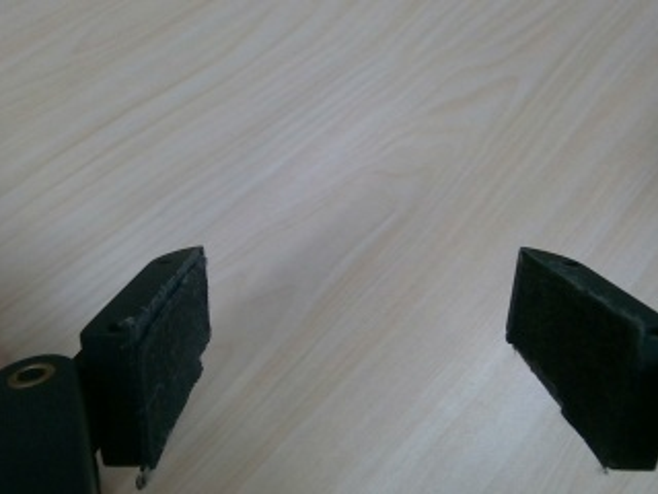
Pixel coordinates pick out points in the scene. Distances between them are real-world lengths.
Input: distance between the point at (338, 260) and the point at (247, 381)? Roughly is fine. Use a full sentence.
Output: Measured in 3D, the distance from the point at (338, 260) to the point at (247, 381) is 0.07 m.
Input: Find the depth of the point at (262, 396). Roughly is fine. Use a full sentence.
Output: From the viewpoint of this photo, the point at (262, 396) is 0.21 m away.
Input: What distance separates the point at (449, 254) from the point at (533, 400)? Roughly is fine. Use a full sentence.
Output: In the real scene, the point at (449, 254) and the point at (533, 400) are separated by 0.08 m, point to point.
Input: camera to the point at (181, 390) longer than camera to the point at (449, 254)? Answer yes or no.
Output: No.
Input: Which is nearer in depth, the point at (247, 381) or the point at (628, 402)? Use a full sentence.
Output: Of the point at (247, 381) and the point at (628, 402), the shallower in depth is the point at (628, 402).
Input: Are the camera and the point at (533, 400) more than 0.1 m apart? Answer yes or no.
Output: Yes.
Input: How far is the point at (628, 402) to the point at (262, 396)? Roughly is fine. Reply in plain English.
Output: Straight-line distance, the point at (628, 402) to the point at (262, 396): 0.16 m.
